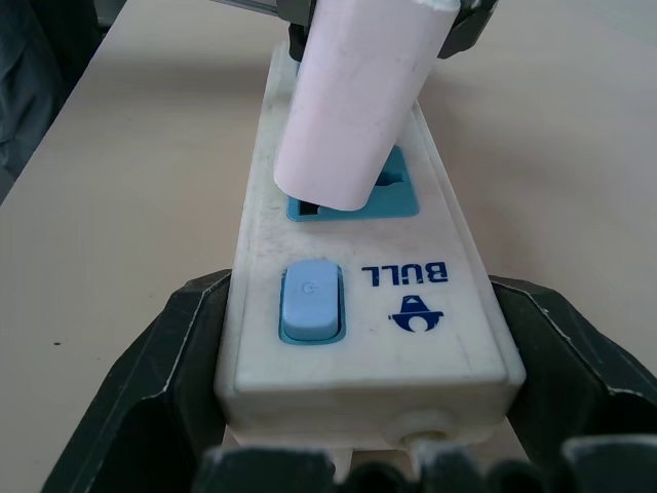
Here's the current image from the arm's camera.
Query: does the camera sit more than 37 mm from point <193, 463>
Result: yes
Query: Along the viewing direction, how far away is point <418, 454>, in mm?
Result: Point <418, 454> sits about 73 mm away.
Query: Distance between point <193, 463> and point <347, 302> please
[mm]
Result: Estimated: 38 mm.
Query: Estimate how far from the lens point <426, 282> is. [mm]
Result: Around 83 mm.
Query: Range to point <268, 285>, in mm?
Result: Looks like 84 mm.
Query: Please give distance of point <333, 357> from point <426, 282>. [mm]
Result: 25 mm
